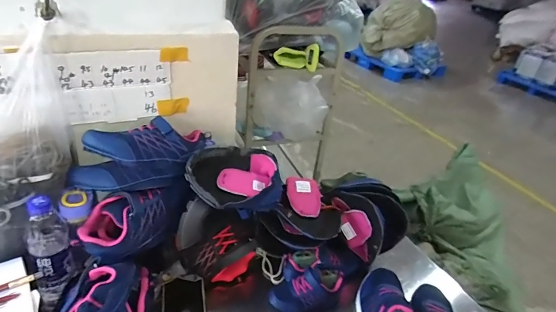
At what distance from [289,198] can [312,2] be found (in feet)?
1.840

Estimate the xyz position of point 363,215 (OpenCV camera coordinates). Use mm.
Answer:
(183, 128, 744)

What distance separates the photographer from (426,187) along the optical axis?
154.4 centimetres

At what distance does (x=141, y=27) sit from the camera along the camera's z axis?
61.7 cm

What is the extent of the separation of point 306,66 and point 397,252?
23.01 inches

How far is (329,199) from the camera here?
0.819 m

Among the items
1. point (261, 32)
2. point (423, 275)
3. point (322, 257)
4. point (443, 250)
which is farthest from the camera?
point (443, 250)

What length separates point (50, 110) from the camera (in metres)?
0.567

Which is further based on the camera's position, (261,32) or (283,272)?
(261,32)

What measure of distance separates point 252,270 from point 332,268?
0.184 metres

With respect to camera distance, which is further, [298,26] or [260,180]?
[298,26]

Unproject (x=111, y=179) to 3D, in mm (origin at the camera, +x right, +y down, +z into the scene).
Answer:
(-297, 41, 620)

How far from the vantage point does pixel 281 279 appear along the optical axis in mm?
748

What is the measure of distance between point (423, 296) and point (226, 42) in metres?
0.631

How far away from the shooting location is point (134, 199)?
0.617 metres

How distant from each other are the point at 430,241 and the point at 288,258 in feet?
2.931

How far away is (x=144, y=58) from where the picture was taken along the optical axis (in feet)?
2.088

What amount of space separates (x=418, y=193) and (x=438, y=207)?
93 mm

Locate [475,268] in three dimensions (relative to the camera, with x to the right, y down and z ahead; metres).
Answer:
(0.682, 0.390, 1.200)

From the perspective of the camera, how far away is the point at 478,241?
1399 millimetres

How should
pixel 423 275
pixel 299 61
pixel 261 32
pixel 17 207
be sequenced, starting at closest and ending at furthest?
1. pixel 17 207
2. pixel 423 275
3. pixel 261 32
4. pixel 299 61

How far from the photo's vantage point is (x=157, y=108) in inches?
27.25

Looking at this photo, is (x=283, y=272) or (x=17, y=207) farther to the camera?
(x=283, y=272)
